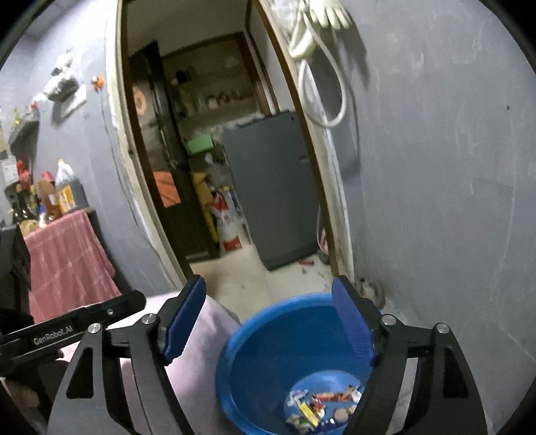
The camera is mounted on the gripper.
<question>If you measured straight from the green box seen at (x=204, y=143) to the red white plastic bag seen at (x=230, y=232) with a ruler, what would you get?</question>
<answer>81.9 cm</answer>
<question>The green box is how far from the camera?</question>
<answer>165.6 cm</answer>
